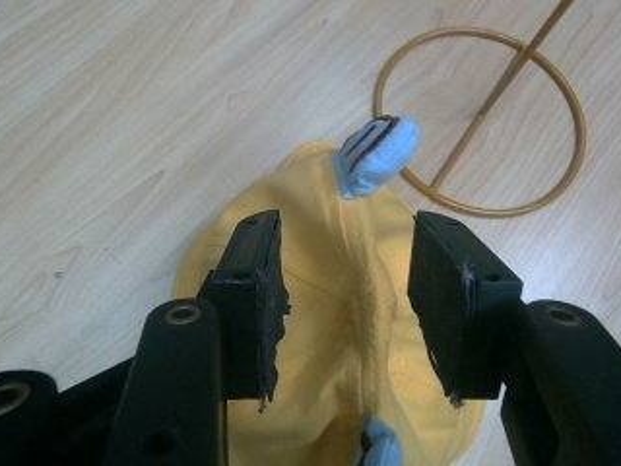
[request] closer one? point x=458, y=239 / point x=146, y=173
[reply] Point x=458, y=239
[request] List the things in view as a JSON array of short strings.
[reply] ["yellow fabric item with blue striped ends", "gold-coloured ring with a rod", "black gripper fingers", "pale wood-grain surface"]
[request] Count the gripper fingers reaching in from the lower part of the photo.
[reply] There are two gripper fingers.
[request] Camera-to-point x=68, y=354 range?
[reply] 250 mm
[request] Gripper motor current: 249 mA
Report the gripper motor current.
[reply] The gripper motor current is 249 mA.
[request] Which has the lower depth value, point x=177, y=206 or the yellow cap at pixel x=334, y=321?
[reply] The yellow cap at pixel x=334, y=321
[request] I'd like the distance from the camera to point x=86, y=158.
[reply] 286 mm
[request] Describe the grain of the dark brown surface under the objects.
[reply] The surface is pale, not dark brown.
